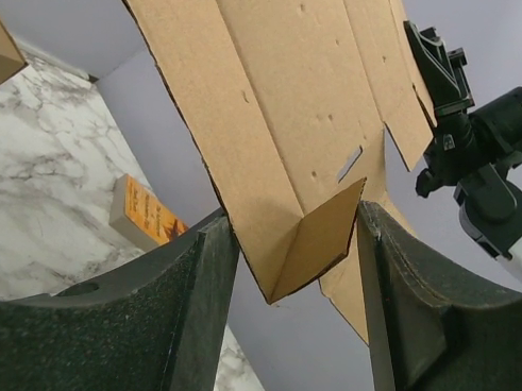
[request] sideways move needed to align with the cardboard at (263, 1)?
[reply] Left: 12 millimetres
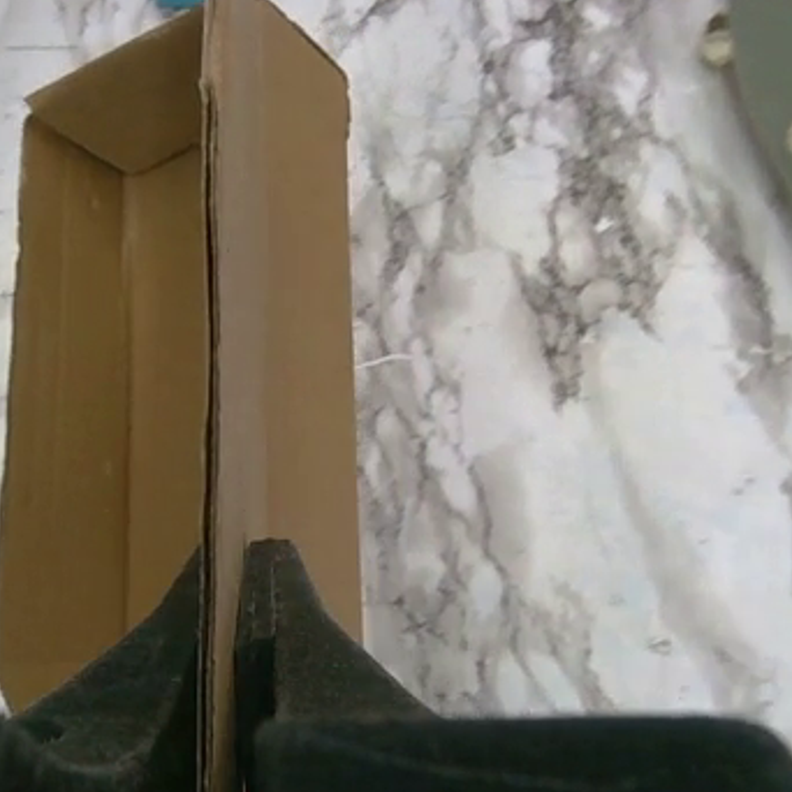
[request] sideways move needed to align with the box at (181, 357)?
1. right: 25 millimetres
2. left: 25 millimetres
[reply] 2.
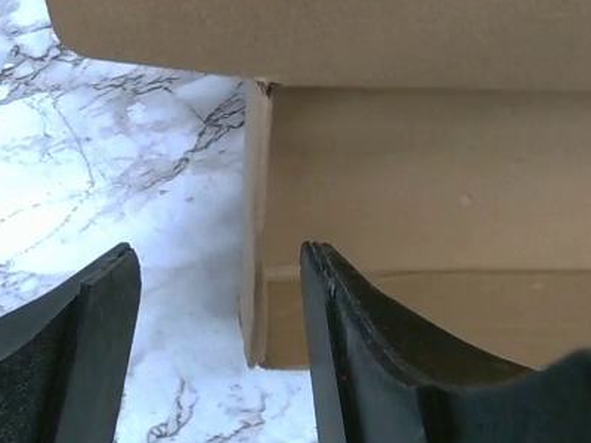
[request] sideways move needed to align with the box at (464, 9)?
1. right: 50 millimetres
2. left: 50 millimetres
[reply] 1.
